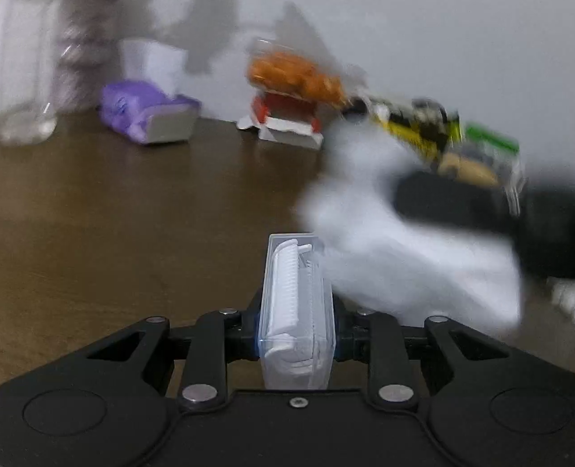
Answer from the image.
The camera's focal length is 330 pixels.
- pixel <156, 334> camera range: 84 mm
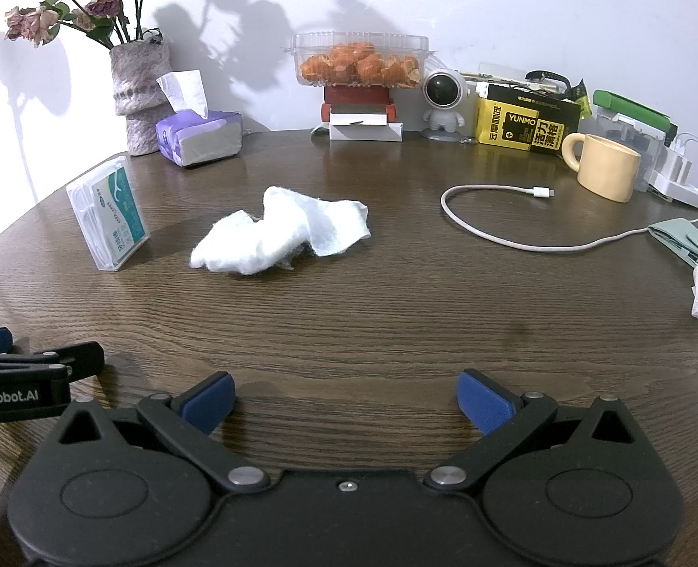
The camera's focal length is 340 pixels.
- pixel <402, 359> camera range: 169 mm
